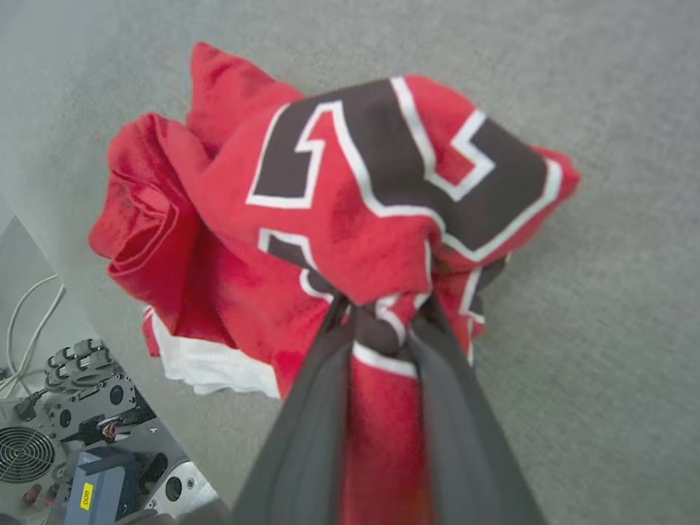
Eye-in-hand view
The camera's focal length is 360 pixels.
**Checking: how far is pixel 399,153 from my camera right now, in cm?**
Around 8.2 centimeters

**Distance of pixel 194,367 from camera < 40 centimeters? True or false?**
True

**how much behind pixel 304,410 is pixel 217,443
Give it in cm.**
Around 14.0 centimeters

**Quick one: depth of pixel 603,386, in cm?**
Around 12.8 centimeters

**Is pixel 507,391 more distant from the camera than 29 centimeters? True or false?**
False

**Length of the straight line joining pixel 194,367 and pixel 507,391, in cm?**
Around 14.9 centimeters

**Give me the range from the camera to pixel 213,109. Give it in cm.**
Around 18.2 centimeters

